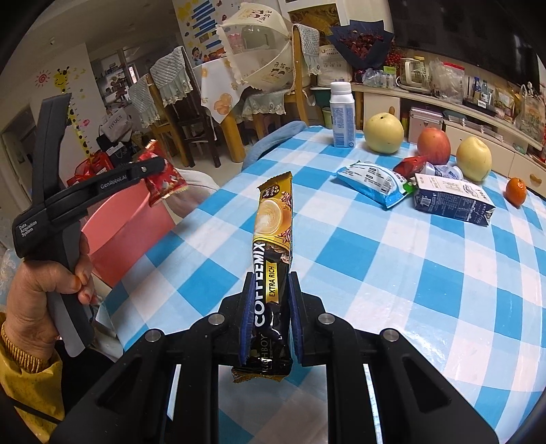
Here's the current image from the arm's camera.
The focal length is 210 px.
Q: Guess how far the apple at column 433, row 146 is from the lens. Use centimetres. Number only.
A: 27
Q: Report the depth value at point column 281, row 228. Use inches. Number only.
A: 6
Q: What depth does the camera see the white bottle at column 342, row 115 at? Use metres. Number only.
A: 0.35
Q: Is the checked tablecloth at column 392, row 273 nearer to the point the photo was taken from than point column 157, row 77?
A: yes
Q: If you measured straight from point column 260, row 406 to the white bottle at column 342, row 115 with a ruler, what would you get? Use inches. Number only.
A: 17
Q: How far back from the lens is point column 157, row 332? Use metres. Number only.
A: 0.06
